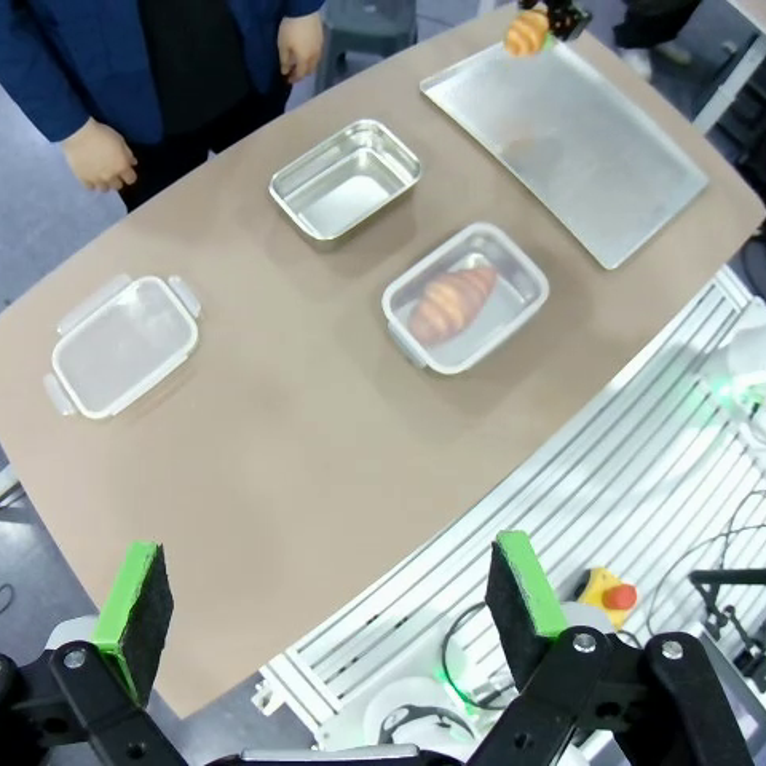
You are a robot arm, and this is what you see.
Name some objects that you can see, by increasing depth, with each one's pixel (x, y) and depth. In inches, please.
red emergency stop button: [623, 597]; 26.6 in
metal container: [522, 288]; 27.8 in
clear plastic container: [130, 335]; 28.5 in
metal tray: [612, 176]; 30.6 in
metal container: [363, 168]; 30.9 in

